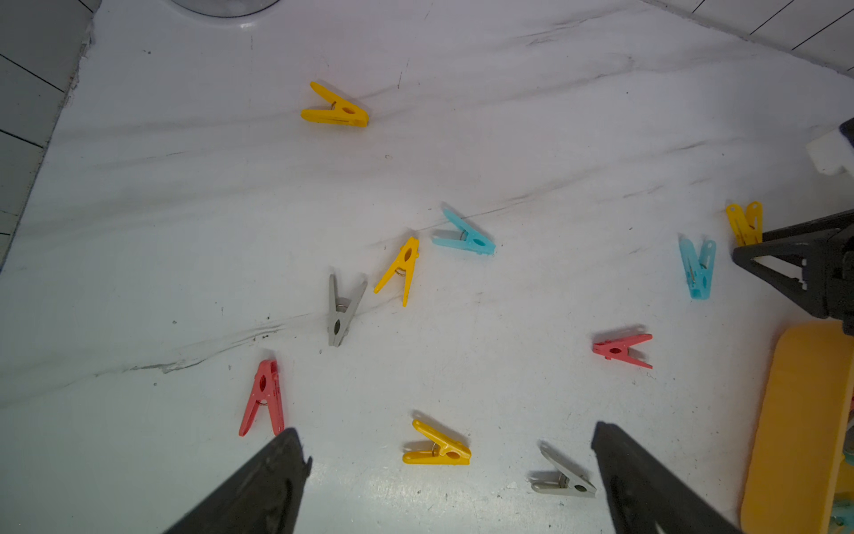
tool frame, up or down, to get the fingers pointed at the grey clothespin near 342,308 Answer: down
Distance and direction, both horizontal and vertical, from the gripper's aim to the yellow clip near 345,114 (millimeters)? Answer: left 82 / up 82
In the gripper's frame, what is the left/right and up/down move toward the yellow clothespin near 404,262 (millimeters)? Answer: left 29 / down 25
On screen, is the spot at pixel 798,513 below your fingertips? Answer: yes
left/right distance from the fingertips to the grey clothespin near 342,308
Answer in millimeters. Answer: left 81
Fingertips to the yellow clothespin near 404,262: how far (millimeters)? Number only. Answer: 174
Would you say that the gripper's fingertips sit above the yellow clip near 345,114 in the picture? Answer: no
